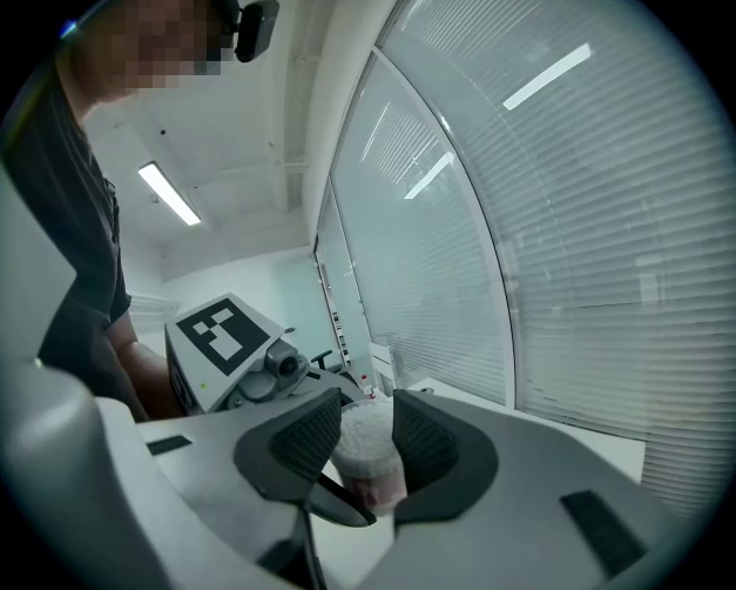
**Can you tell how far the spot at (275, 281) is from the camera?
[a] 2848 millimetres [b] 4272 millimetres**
a

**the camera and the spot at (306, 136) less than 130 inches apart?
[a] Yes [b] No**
a

